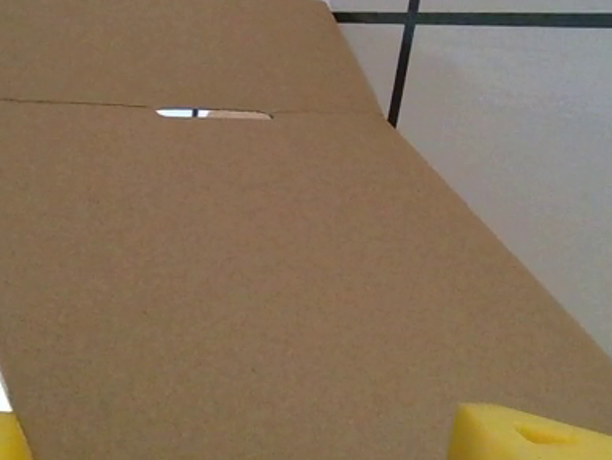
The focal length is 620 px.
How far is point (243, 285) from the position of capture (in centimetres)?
11.7

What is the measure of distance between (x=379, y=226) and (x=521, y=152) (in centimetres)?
6.0

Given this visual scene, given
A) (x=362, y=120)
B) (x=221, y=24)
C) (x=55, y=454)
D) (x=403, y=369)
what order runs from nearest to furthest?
(x=55, y=454) < (x=403, y=369) < (x=221, y=24) < (x=362, y=120)

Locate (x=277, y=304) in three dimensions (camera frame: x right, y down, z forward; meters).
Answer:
(-0.006, 0.014, 0.119)

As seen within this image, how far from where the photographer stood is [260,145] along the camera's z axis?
6.01 inches

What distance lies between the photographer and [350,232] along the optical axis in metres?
0.149

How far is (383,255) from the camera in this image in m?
0.149

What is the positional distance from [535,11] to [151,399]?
0.158m

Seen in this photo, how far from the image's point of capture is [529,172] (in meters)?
0.190

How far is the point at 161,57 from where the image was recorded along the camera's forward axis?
149mm

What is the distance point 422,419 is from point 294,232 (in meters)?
0.046

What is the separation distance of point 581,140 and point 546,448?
12.3 centimetres

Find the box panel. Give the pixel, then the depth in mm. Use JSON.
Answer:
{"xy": [227, 301], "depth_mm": 112}

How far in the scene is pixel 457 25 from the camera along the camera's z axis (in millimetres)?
201

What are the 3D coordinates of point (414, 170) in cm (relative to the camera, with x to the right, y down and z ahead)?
(3.3, -1.8, 19.5)

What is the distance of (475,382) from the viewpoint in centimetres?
13.4

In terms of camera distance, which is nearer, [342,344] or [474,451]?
[474,451]

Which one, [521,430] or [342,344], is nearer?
[521,430]
